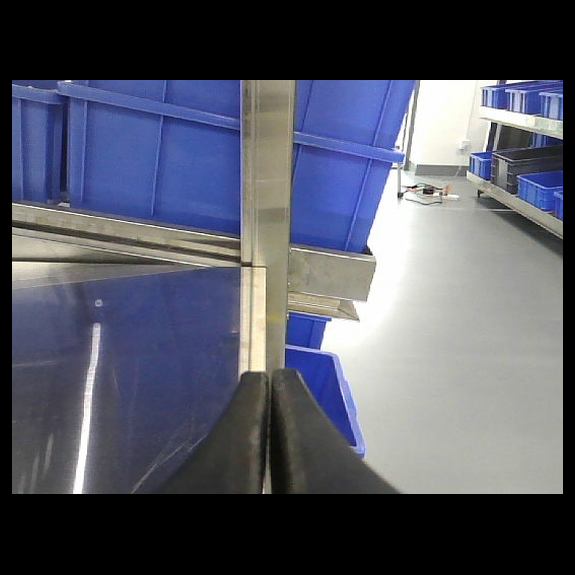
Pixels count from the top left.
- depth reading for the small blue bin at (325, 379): 48.2 inches.
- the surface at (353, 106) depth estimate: 26.6 inches.
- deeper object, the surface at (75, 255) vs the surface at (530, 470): The surface at (530, 470).
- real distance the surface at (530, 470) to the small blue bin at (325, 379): 26.4 inches.
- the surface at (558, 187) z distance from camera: 132.3 inches.
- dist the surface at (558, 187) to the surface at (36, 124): 135.8 inches.
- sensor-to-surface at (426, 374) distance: 71.8 inches.
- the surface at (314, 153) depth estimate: 27.3 inches.
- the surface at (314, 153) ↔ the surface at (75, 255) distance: 13.8 inches.
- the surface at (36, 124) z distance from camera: 26.1 inches.
